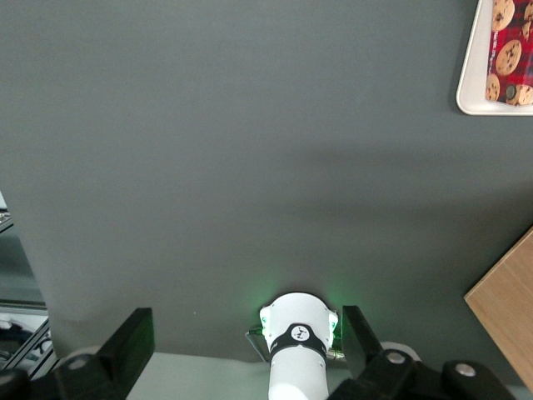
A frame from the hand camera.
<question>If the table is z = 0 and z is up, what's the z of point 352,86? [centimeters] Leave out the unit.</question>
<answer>0.0</answer>
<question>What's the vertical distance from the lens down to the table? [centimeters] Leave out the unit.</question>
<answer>59.1</answer>
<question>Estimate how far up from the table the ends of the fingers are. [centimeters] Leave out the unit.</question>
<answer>47.0</answer>
